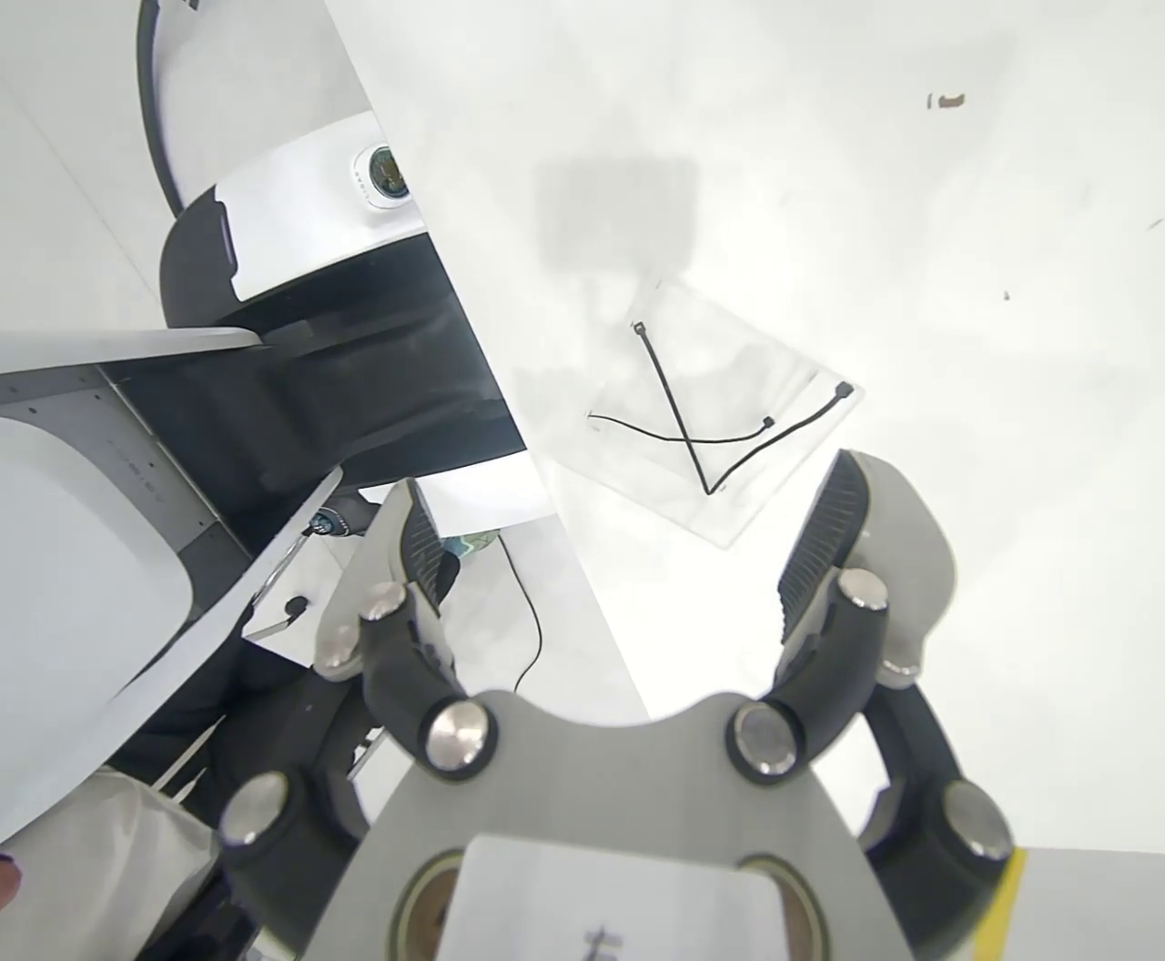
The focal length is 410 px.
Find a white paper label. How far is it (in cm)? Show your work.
Pixel: (523, 899)
Opposite edges: (453, 898), (780, 898)
Apparent span = 780 - 453 = 327 px
True span ≈ 3.5 cm
Depth = focal length · true span / apparent span = 410 · 3.5 / 327 = 4.4 cm
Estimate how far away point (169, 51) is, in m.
0.75
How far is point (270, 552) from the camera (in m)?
0.38
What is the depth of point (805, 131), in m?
0.15
